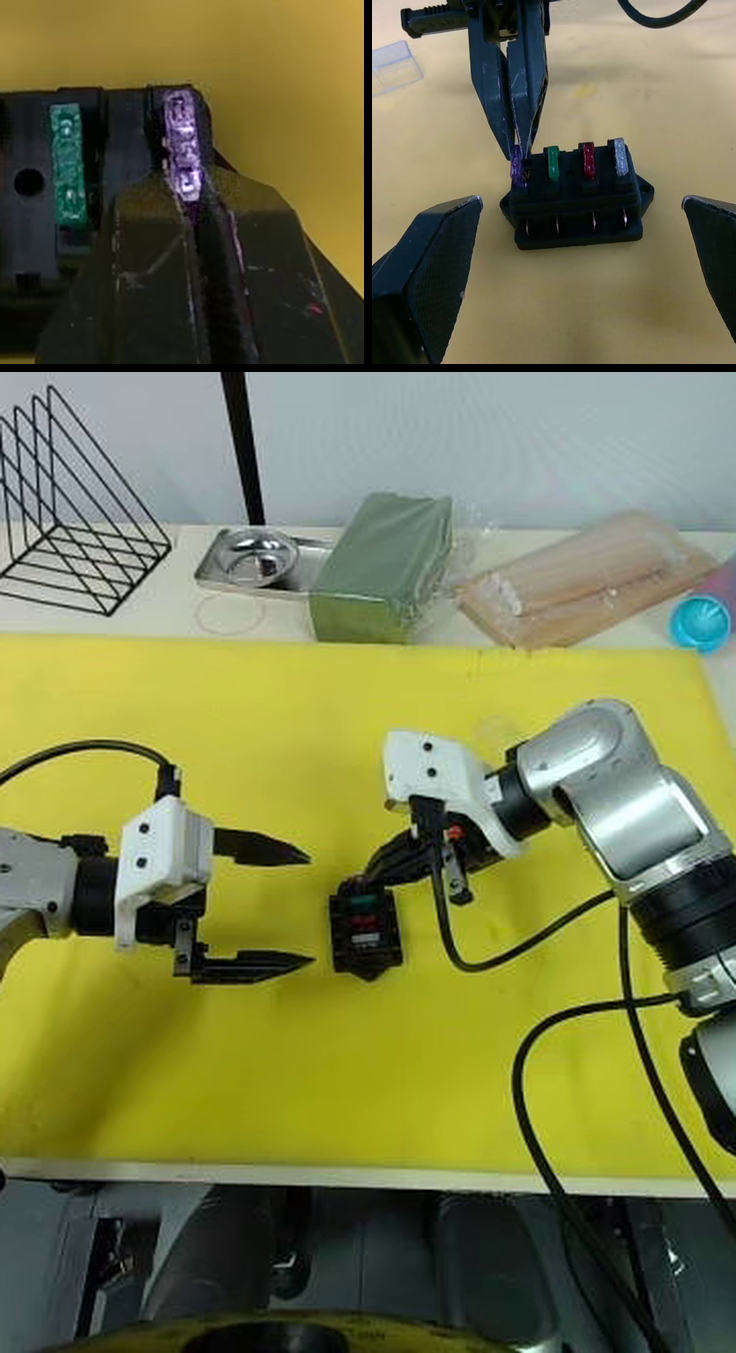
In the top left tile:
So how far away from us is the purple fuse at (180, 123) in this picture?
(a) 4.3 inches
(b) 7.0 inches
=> (a) 4.3 inches
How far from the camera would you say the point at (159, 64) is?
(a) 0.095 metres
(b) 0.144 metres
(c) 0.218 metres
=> (b) 0.144 metres
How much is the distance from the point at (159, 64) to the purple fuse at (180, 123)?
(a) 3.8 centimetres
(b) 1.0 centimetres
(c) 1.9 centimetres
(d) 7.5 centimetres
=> (a) 3.8 centimetres
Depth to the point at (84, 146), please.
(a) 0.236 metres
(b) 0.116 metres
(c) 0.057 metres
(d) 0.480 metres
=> (b) 0.116 metres
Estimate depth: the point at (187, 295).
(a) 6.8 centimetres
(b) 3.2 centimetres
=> (a) 6.8 centimetres
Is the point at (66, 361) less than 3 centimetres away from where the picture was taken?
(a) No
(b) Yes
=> (a) No
